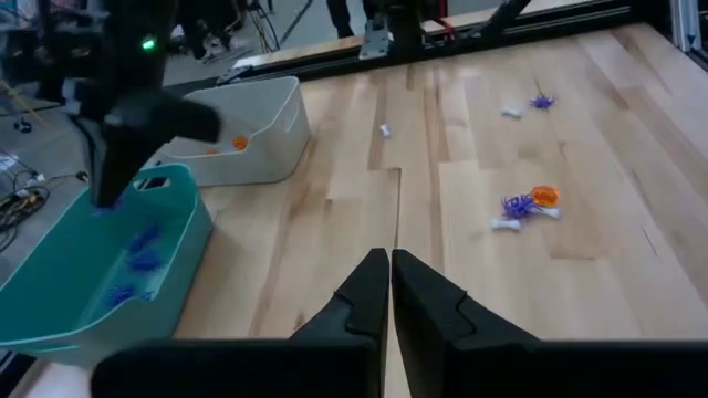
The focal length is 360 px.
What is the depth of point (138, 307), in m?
0.289
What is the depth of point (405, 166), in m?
0.431
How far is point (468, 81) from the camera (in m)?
0.535
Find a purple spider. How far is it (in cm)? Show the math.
Location: (517, 205)
Edges: (505, 210), (534, 204)
Span in the image = sqrt((534 - 505)**2 + (210 - 204)**2) = 30 px
True span ~ 2.7 cm
Depth = focal length * true span / span in the image = 360 * 2.7 / 30 = 32.4 cm
